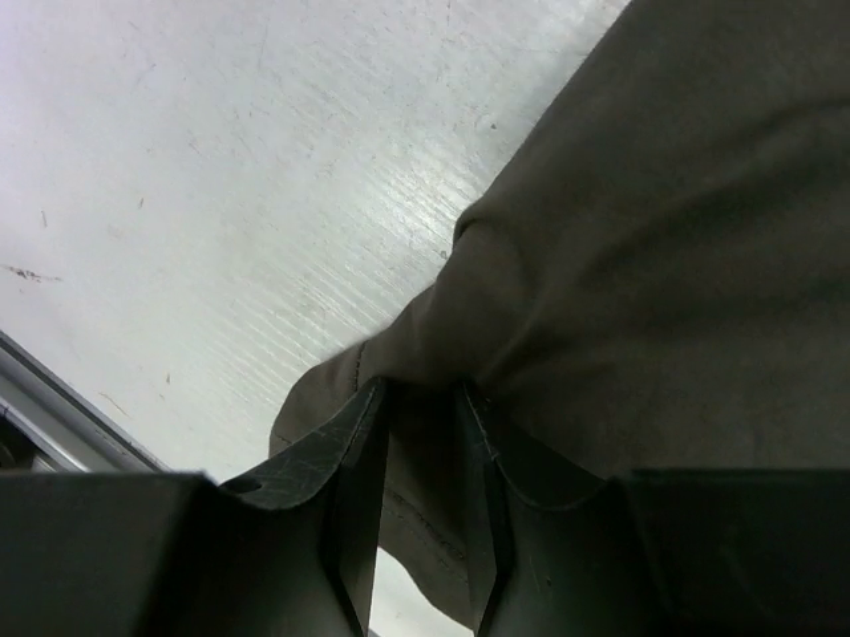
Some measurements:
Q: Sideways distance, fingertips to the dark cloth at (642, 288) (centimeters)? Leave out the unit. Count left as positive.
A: -5.2
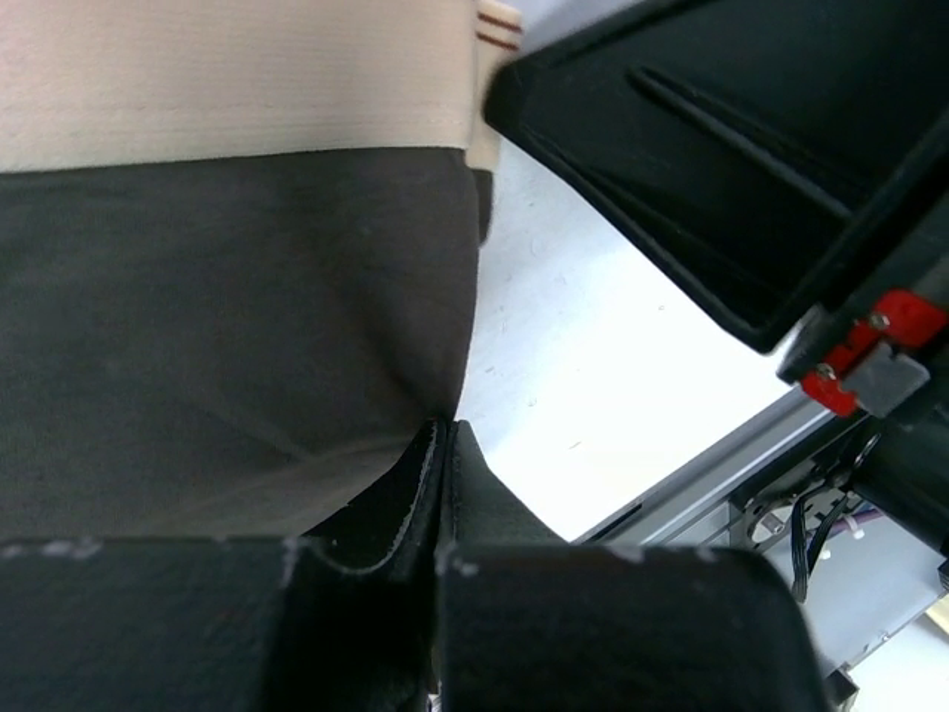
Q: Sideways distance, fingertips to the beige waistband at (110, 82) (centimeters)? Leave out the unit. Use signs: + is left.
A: 5.7
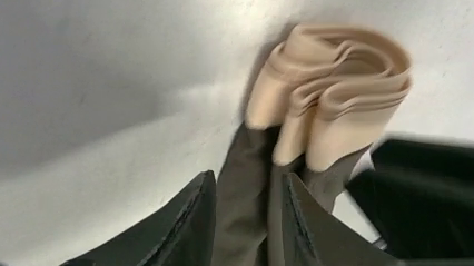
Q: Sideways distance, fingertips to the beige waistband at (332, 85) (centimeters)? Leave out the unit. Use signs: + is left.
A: -3.2
